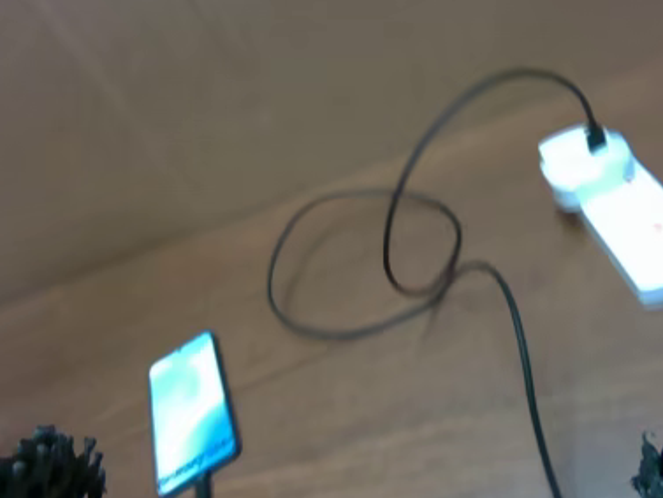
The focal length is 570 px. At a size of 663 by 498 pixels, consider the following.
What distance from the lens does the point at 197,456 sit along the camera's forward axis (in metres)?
0.472

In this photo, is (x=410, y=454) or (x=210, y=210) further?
(x=210, y=210)

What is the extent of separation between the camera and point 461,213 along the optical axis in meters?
0.559

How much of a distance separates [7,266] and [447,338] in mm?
663

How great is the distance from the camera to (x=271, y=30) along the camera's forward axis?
0.607 meters

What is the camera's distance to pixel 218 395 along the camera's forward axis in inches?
20.18

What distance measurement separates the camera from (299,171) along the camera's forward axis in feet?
2.350

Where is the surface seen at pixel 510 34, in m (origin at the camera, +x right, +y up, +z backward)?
(0.193, 0.231, -0.602)

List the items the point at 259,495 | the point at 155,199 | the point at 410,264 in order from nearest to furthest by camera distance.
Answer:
the point at 259,495 < the point at 410,264 < the point at 155,199

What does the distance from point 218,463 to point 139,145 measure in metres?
0.402

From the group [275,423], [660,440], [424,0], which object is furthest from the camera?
[424,0]

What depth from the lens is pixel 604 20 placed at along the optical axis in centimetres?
58.7

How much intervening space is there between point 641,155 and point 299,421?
38.7 cm

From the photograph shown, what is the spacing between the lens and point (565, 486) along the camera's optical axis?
1.090 ft

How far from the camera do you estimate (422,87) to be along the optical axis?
643 mm

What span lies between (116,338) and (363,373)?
337mm

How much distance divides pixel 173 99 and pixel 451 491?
1.672ft

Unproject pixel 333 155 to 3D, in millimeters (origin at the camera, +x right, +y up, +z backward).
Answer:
(4, 113, -701)

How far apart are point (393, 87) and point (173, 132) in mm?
262

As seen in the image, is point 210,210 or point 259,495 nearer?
point 259,495

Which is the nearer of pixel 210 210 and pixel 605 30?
pixel 605 30

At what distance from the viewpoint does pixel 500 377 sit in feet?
1.336

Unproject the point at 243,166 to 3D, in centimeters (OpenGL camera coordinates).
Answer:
(-10.6, 10.1, -71.5)
